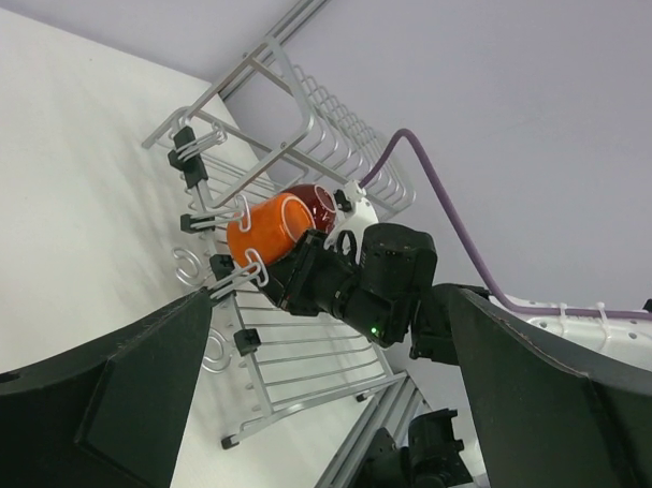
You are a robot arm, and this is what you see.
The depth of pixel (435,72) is 763 millimetres.
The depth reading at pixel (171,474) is 115 millimetres.
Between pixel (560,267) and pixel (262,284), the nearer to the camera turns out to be pixel (262,284).
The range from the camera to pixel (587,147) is 682 millimetres.
